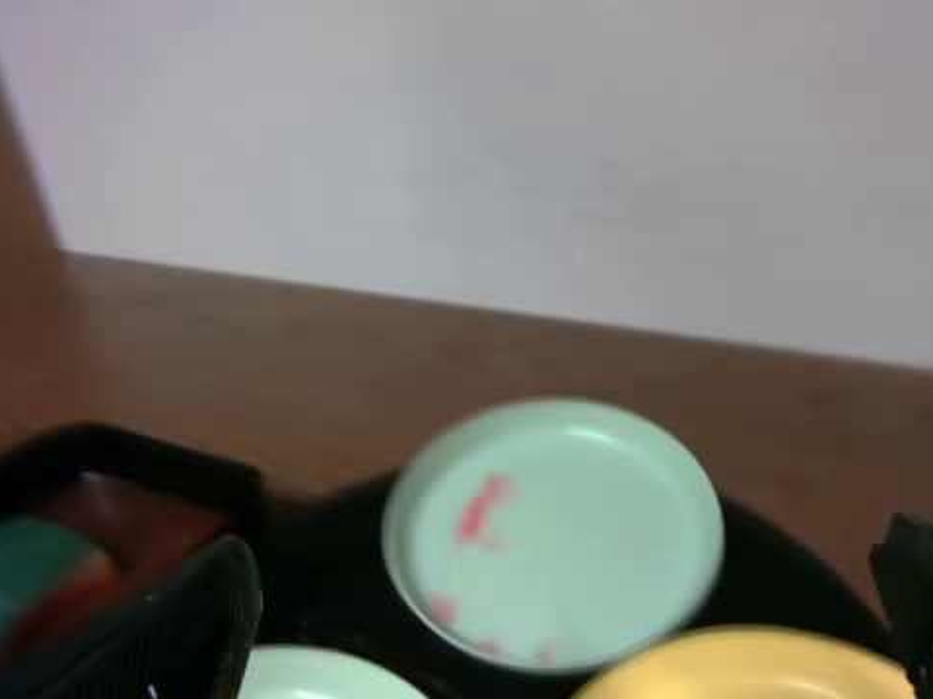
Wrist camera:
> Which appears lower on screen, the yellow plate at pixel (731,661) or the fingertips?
the yellow plate at pixel (731,661)
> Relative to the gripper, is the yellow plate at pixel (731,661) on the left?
nope
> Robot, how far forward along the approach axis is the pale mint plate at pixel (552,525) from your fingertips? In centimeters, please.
22.5
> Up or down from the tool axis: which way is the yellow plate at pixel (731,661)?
down
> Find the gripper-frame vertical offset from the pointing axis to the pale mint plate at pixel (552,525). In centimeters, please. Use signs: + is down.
18.1
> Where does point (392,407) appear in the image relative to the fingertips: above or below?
above
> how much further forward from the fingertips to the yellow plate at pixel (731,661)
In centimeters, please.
12.9
